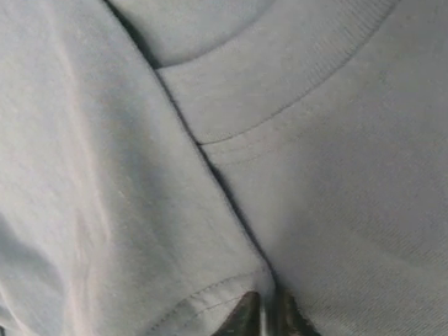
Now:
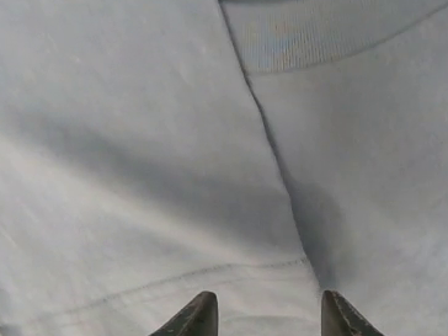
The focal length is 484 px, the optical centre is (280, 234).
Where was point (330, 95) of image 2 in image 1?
[314, 142]
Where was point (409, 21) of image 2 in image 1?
[379, 13]
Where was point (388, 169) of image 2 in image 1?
[420, 220]
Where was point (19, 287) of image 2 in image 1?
out of view
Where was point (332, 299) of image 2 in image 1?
on the gripper
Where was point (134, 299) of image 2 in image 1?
out of view
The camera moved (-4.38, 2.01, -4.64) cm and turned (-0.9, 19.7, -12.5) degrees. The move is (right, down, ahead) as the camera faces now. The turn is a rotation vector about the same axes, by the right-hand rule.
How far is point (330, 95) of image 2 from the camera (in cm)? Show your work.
Match in image 1: (314, 142)
Lens distortion: small
With the camera's turn undone = (314, 142) rotated by (0.9, -19.7, 12.5) degrees = (166, 123)
Shift in x = 166 - 330 = -164 px
Pixels from centre = 166 - 280 = -114 px
Depth = (focal length * move right - pixels from centre * move ahead) / shift = (484 * (-4.38) - (-114) * (-4.64)) / (-164) = (-2119.92 - 528.96) / (-164) = -2648.88 / (-164) = 16.2 cm
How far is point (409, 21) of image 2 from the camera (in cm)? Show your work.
Match in image 1: (379, 13)
Lens distortion: small
With the camera's turn undone = (379, 13) rotated by (0.9, -19.7, 12.5) degrees = (258, 18)
Shift in x = 258 - 409 = -151 px
Pixels from centre = 258 - 280 = -22 px
Depth = (focal length * move right - pixels from centre * move ahead) / shift = (484 * (-4.38) - (-22) * (-4.64)) / (-151) = (-2119.92 - 102.08) / (-151) = -2222 / (-151) = 14.7 cm
